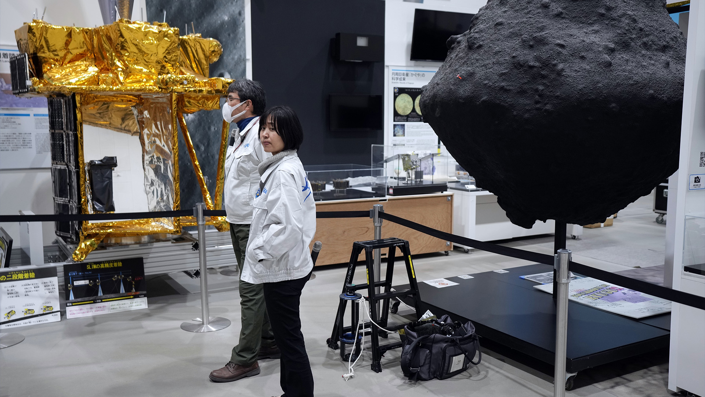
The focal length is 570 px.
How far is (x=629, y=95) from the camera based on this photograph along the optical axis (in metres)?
2.24

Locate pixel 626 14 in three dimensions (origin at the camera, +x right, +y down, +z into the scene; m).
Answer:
(1.12, -0.75, 2.33)

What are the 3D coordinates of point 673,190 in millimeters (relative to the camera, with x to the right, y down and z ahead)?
(1899, -49, 3361)

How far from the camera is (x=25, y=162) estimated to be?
5.35 meters

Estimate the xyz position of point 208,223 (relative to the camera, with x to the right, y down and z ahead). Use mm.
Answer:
(-1193, 208, 4699)

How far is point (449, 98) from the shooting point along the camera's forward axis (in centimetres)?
249

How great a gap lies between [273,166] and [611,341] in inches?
83.8

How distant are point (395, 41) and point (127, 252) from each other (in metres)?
4.46

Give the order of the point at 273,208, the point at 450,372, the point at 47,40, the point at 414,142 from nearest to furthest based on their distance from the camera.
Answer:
1. the point at 273,208
2. the point at 450,372
3. the point at 47,40
4. the point at 414,142

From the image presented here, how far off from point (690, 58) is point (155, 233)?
12.8ft

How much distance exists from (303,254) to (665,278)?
2.53 meters

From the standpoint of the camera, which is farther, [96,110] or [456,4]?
[456,4]

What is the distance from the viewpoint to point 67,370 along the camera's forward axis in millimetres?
3275

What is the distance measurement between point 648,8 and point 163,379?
9.83 feet

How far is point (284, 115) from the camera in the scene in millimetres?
2463

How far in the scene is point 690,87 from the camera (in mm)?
2406

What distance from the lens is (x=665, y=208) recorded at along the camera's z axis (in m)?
8.52

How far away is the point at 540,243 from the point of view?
697cm

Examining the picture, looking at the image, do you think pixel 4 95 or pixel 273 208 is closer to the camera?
pixel 273 208

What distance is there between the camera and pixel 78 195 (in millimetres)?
4297

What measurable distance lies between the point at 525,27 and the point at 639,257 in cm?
486

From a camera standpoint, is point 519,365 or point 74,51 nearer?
point 519,365

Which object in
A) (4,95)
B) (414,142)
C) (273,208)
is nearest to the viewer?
(273,208)
